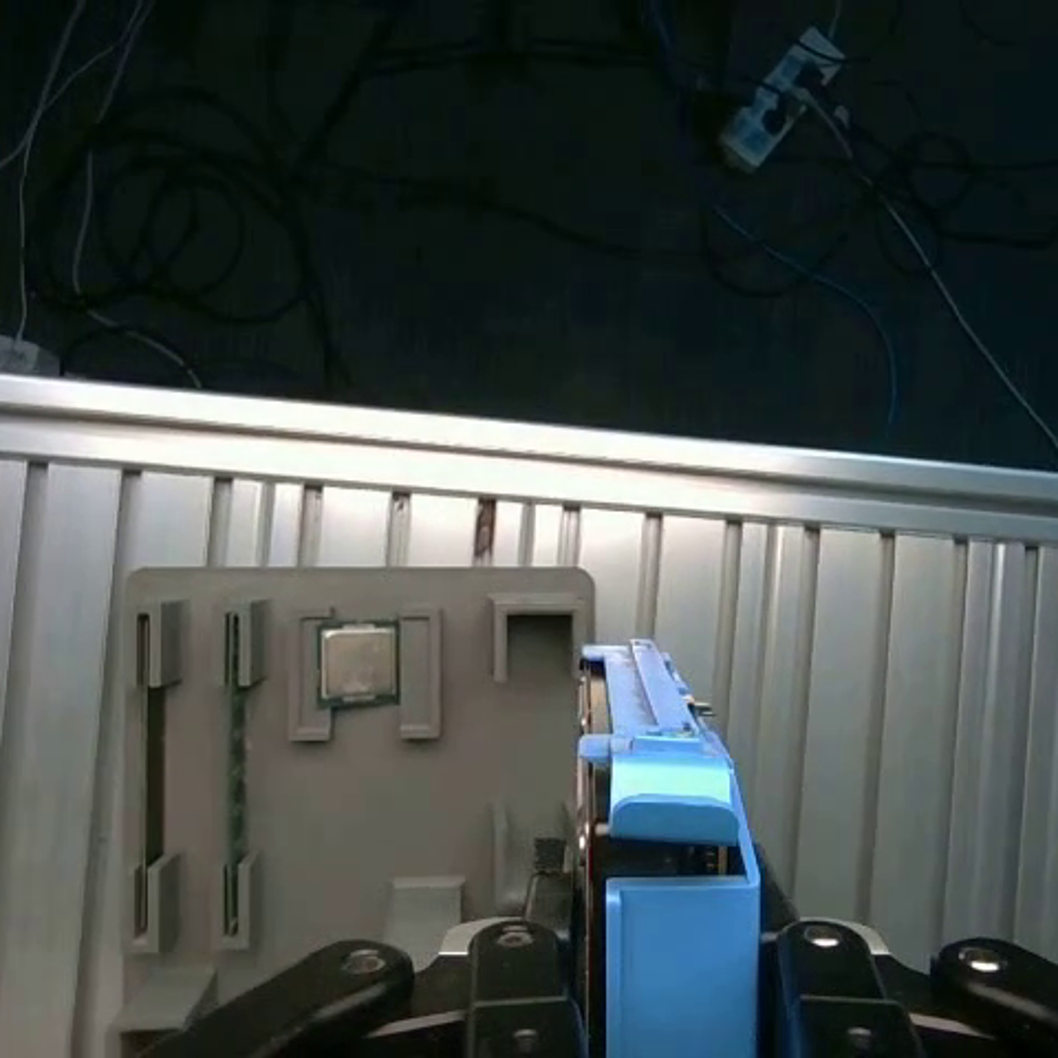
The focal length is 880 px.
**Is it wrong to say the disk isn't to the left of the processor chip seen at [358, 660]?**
no

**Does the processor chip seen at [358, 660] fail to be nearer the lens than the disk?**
yes

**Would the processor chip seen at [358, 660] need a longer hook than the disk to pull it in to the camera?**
yes

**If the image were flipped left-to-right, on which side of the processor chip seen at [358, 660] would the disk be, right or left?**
left

